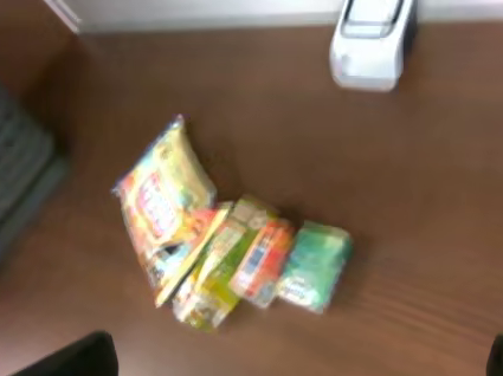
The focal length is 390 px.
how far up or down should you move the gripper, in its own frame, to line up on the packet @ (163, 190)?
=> 10 centimetres down
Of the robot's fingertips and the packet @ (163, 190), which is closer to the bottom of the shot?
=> the robot's fingertips
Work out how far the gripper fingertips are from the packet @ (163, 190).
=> 41 centimetres
